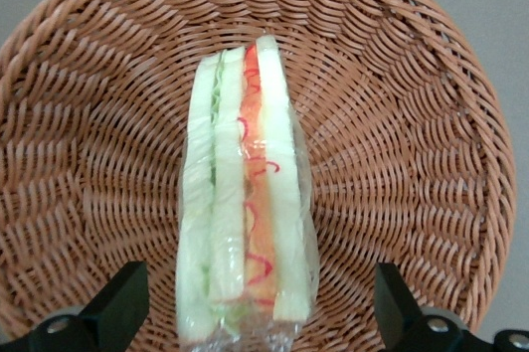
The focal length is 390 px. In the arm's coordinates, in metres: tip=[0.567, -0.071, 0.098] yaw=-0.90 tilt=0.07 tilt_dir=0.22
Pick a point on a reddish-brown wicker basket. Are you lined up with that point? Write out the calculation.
Reddish-brown wicker basket: at (409, 100)
Going straight down, the gripper lands at: (264, 268)
Gap right in the image ~ 0.086 m
Gap up in the image ~ 0.072 m
Image right, in the arm's axes = (cos(yaw), sin(yaw)) = (cos(-0.90), sin(-0.90)) = (0.622, -0.783)
Image up, in the arm's axes = (-sin(yaw), cos(yaw)) = (0.783, 0.622)
Move = gap right * image right + gap up * image up = 0.086 * (0.622, -0.783) + 0.072 * (0.783, 0.622) = (0.110, -0.023) m
Goal = tip + move = (0.567, -0.071) + (0.110, -0.023) = (0.677, -0.094) m
Distance to move = sqrt(0.110**2 + (-0.023)**2) = 0.112 m
Lined up (within 0.02 m)? 0.112 >= 0.02, so no
